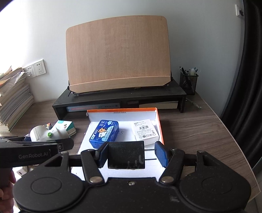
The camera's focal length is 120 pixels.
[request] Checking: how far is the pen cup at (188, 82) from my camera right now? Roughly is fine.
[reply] 49 cm
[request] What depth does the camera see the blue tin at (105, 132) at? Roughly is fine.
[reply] 32 cm
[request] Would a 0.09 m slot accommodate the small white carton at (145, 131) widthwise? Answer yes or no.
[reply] yes
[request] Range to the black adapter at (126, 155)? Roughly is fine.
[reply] 12 cm
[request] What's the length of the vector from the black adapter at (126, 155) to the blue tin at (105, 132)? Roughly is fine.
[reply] 20 cm
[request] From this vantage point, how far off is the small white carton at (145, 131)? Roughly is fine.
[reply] 32 cm
